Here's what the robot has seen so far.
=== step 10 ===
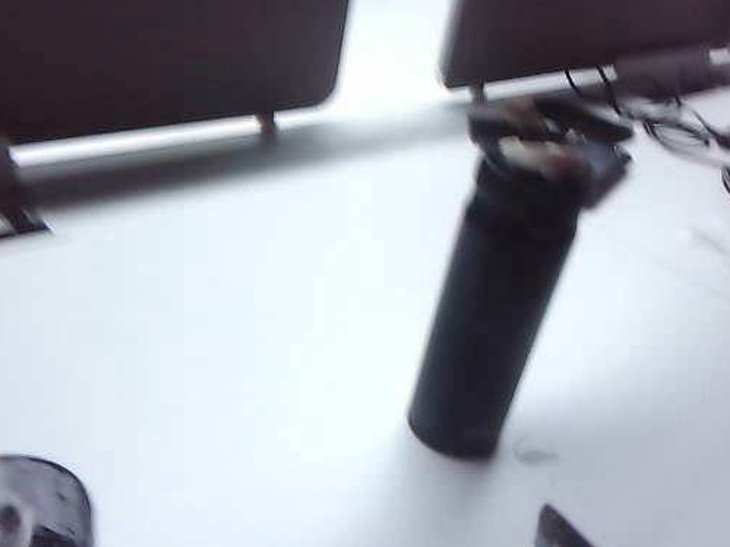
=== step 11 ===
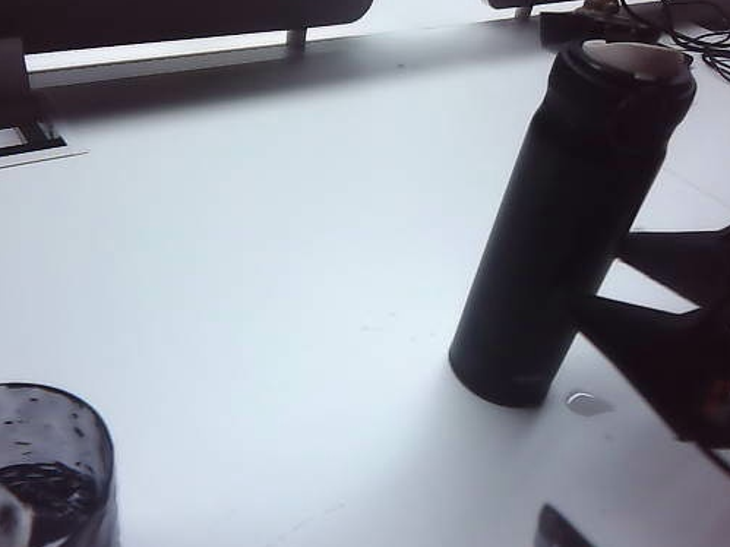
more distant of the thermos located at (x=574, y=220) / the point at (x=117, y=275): point at (x=117, y=275)
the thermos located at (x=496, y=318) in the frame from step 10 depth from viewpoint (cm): 38.6
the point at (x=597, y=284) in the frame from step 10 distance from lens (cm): 65.0
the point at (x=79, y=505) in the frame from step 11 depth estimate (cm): 26.7
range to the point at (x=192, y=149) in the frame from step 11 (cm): 56.8
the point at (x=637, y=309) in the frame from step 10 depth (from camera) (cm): 62.5
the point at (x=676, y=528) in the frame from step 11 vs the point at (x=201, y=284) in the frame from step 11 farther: point at (x=201, y=284) in the frame from step 11
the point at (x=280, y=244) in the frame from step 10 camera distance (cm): 62.0
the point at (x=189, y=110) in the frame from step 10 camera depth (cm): 74.2
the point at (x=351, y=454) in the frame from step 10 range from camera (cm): 42.5
